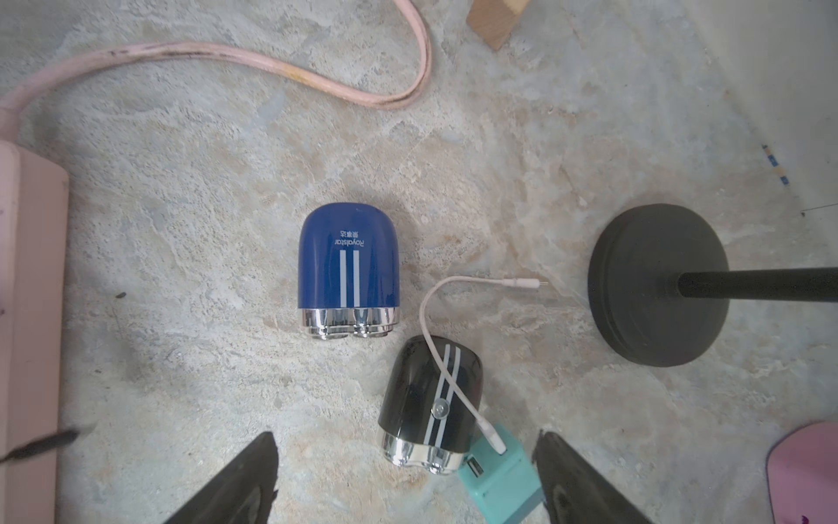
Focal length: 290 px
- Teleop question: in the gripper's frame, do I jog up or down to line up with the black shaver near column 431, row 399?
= down
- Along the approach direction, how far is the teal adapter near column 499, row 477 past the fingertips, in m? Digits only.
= 0.039
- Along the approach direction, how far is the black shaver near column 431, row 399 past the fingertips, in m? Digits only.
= 0.055
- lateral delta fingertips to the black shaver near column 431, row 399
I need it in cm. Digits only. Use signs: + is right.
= 1.3
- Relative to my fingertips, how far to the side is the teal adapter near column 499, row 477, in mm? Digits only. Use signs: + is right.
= 52
